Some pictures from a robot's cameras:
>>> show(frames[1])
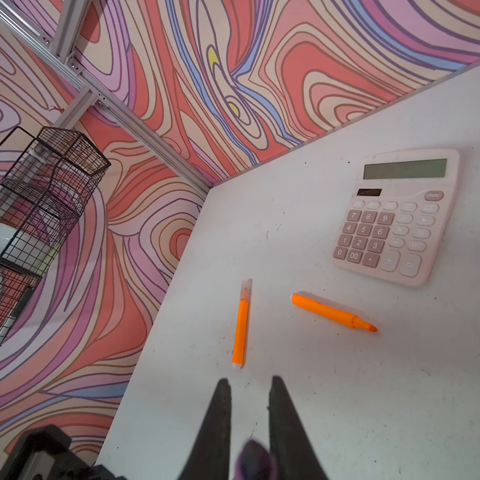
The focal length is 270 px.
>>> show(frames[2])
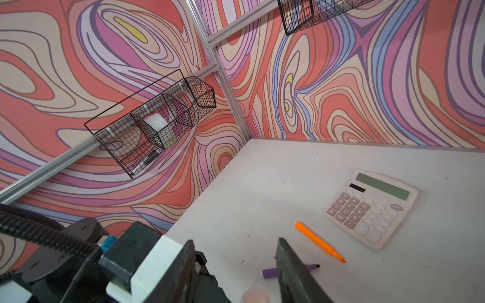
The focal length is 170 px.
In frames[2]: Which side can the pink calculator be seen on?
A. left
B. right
B. right
